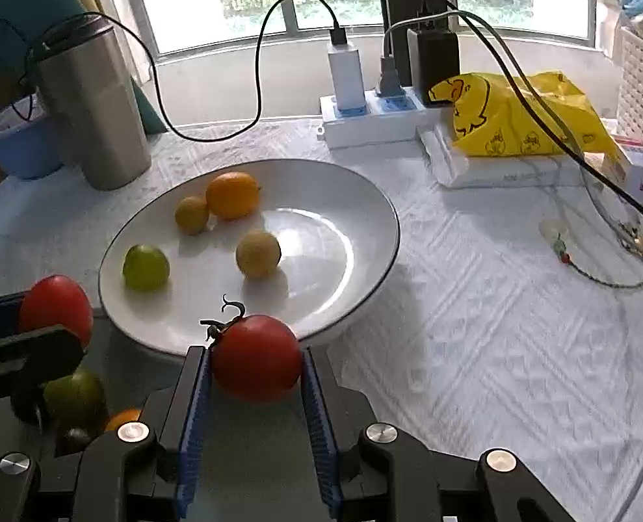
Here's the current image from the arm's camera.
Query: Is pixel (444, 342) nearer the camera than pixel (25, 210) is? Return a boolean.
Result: true
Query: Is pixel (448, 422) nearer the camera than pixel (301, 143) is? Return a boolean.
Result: true
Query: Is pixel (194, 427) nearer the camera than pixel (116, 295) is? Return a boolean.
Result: true
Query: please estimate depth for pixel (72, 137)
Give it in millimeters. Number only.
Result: 309
